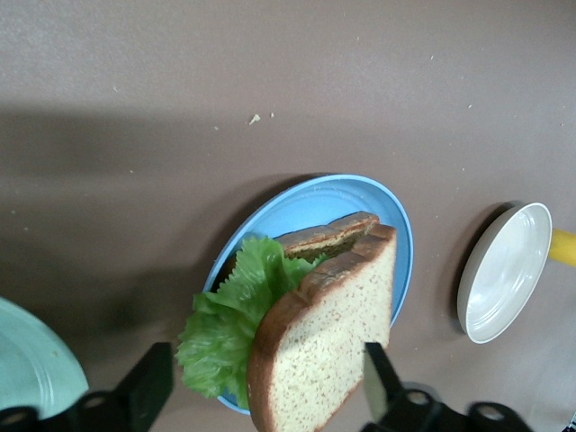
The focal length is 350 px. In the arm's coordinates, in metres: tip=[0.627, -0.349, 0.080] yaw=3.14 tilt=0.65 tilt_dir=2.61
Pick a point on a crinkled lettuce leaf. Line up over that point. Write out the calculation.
Crinkled lettuce leaf: at (226, 324)
Going straight down, the gripper lands at: (218, 290)
Error right in the picture ≈ 0.000 m
Error up in the picture ≈ -0.021 m
Picture right, in the arm's axes = (cos(yaw), sin(yaw)) = (cos(3.14), sin(3.14)) = (-1.000, 0.002)
Picture up, in the arm's axes = (-sin(yaw), cos(yaw)) = (-0.002, -1.000)
Move = error right * picture right + error up * picture up = 0.000 * (-1.000, 0.002) + (-0.021) * (-0.002, -1.000) = (0.000, 0.021) m
New position = tip + move = (0.627, -0.349) + (0.000, 0.021) = (0.627, -0.328) m
Distance to move = sqrt(0.000^2 + 0.021^2) = 0.021 m
Lined up before the move (within 0.02 m)? 0.021 >= 0.02, so no
